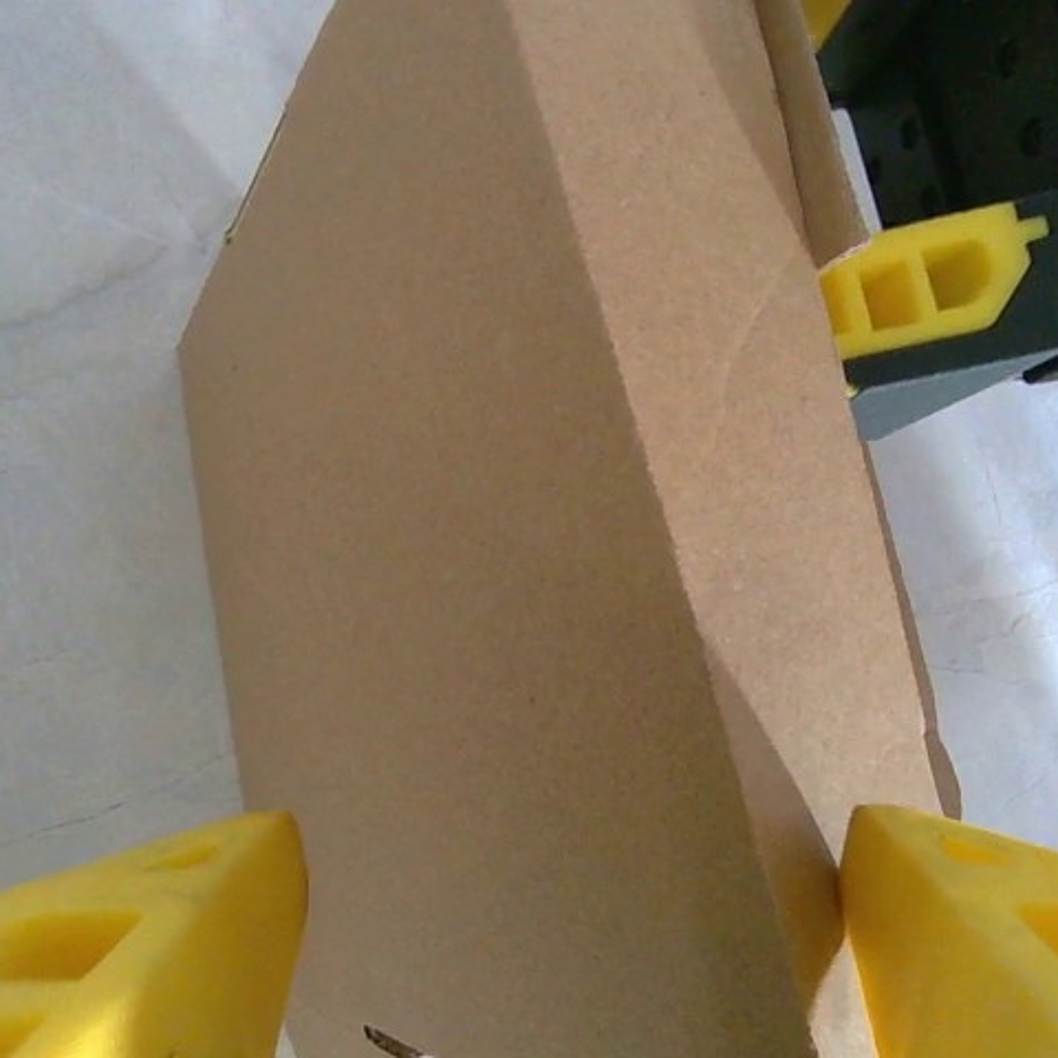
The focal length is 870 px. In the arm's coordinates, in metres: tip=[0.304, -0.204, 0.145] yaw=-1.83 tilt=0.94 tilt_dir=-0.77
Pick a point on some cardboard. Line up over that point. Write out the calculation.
Cardboard: pixel (571, 688)
Going straight down, the gripper lands at: (506, 856)
Offset right in the picture: about 0.000 m
Offset up in the picture: about 0.018 m
Picture right, in the arm's axes = (cos(yaw), sin(yaw)) = (cos(-1.83), sin(-1.83)) = (-0.256, -0.967)
Picture up, in the arm's axes = (-sin(yaw), cos(yaw)) = (0.967, -0.256)
Move = offset right * picture right + offset up * picture up = 0.000 * (-0.256, -0.967) + 0.018 * (0.967, -0.256) = (0.017, -0.005) m
Goal = tip + move = (0.304, -0.204) + (0.017, -0.005) = (0.321, -0.209) m
Length of the move = sqrt(0.017^2 + (-0.005)^2) = 0.018 m
Already lined up (within 0.02 m)? 0.018 < 0.02, so yes
